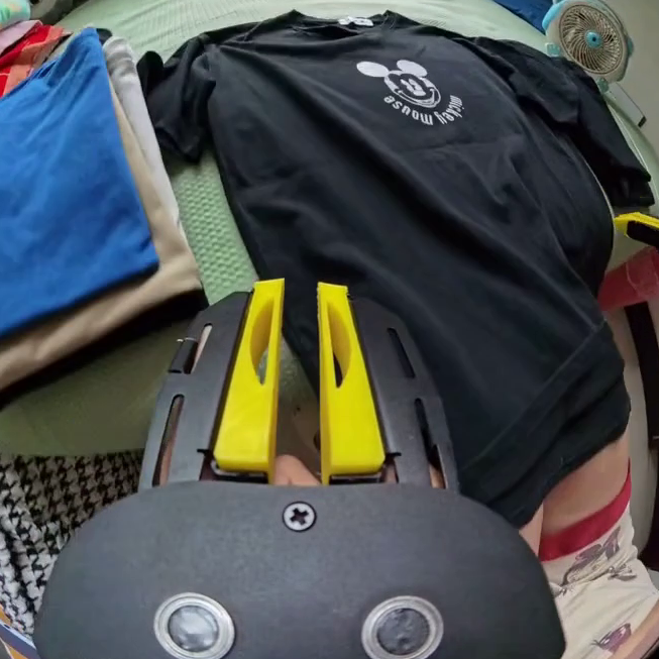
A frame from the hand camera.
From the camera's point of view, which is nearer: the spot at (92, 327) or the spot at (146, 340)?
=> spot at (92, 327)
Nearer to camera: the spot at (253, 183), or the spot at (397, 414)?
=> spot at (397, 414)
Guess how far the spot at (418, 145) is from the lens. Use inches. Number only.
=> 10.3
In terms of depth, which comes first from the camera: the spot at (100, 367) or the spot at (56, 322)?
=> spot at (56, 322)
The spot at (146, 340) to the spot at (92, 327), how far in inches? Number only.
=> 1.9
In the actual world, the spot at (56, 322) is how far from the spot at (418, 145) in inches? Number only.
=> 14.8
